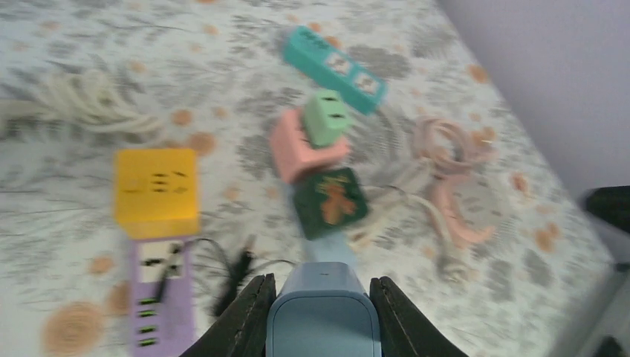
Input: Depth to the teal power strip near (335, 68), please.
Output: Looks like 18.0 inches.
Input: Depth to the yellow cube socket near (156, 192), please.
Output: Looks like 9.6 inches.
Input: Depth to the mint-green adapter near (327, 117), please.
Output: Looks like 11.2 inches.
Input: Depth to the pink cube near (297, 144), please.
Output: Looks like 12.4 inches.
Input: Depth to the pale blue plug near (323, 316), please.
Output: Looks like 3.1 inches.
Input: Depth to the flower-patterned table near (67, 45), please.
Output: Looks like 13.9 inches.
